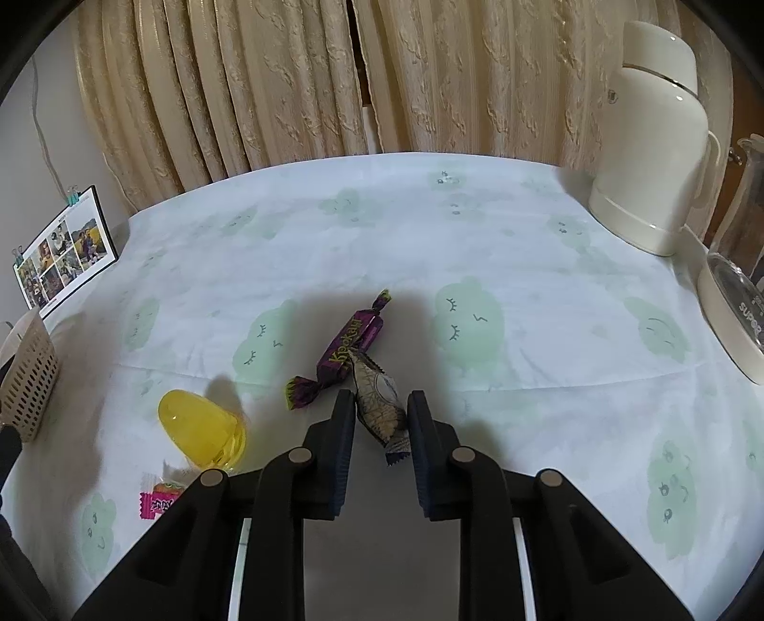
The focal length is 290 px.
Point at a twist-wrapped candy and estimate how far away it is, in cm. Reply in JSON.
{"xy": [364, 324], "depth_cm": 16.0}
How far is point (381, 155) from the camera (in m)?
0.31
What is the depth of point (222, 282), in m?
0.22
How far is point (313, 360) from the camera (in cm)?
16.0
